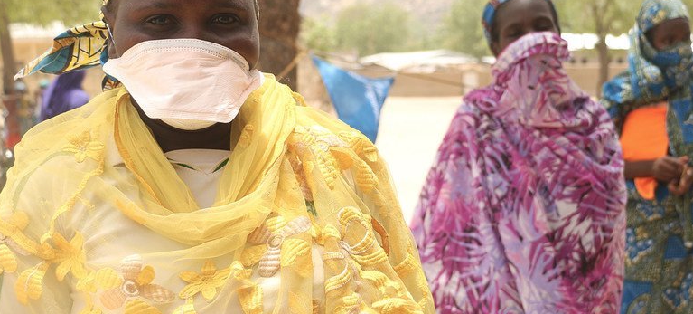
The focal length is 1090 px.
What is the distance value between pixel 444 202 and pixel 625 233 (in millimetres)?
1052

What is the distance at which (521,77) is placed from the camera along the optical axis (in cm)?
437

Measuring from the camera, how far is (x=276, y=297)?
175 centimetres

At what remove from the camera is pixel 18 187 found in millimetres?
1732

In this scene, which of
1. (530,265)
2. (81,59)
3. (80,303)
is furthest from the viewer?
(530,265)

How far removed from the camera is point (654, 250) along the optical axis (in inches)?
206

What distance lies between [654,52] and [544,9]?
105 centimetres

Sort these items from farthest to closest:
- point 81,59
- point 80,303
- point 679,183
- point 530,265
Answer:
point 679,183 → point 530,265 → point 81,59 → point 80,303

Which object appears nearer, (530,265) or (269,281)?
(269,281)

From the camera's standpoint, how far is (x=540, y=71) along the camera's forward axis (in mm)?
4350

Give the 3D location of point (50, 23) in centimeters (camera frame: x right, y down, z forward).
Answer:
(-803, -361, 3028)

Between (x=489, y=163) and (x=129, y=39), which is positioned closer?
(x=129, y=39)

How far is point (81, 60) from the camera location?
2.13m

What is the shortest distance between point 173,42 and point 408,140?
78.8ft

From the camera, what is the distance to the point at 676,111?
5.26 metres

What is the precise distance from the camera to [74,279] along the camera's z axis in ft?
5.66

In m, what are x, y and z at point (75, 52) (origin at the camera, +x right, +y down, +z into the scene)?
(-0.52, -0.20, 2.15)

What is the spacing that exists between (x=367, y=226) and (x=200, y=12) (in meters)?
0.47

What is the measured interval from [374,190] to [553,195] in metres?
2.38

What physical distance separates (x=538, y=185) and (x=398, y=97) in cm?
4988

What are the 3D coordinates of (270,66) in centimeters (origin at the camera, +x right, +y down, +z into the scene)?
(-37, -44, 537)

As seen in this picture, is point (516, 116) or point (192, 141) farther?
point (516, 116)

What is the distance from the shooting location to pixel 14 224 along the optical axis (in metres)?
1.69
